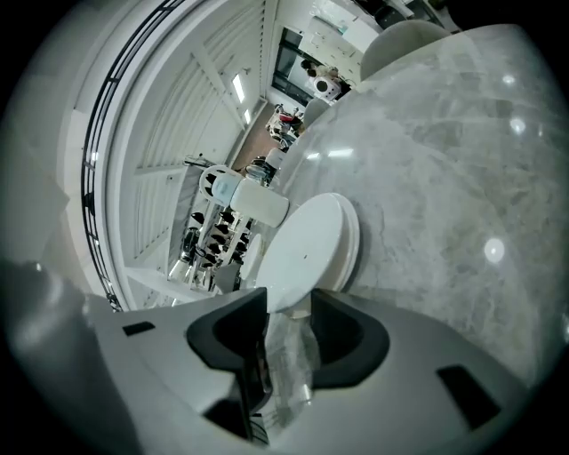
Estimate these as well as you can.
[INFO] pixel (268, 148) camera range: 420 cm
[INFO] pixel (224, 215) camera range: 199 cm
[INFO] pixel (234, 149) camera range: 405 cm
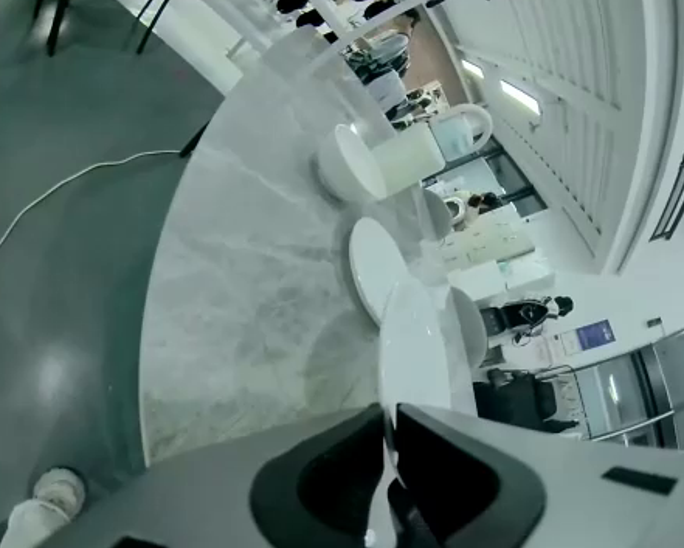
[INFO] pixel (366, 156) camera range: 28 cm
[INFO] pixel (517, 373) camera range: 209 cm
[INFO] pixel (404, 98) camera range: 156 cm
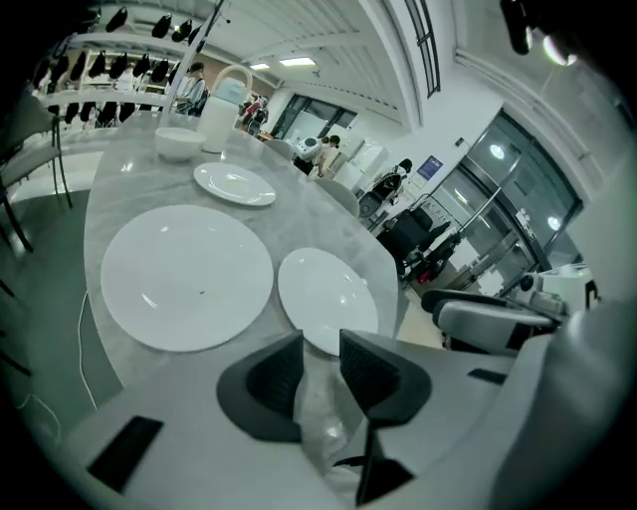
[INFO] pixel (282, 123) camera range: 384 cm
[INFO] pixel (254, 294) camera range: 12 cm
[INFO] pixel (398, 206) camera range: 251 cm
